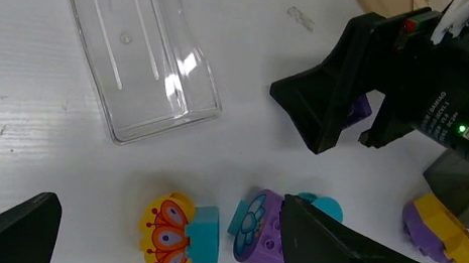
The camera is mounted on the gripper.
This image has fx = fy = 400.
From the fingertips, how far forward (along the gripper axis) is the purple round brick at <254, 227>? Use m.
0.077 meters.
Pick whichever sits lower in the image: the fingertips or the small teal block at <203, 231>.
The small teal block at <203, 231>.
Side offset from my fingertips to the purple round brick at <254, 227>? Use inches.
Right: 2.6 inches.
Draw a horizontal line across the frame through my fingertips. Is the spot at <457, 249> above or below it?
Below.
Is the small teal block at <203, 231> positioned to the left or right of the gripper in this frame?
Right.
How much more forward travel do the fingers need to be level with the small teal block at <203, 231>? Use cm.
5.9 centimeters.
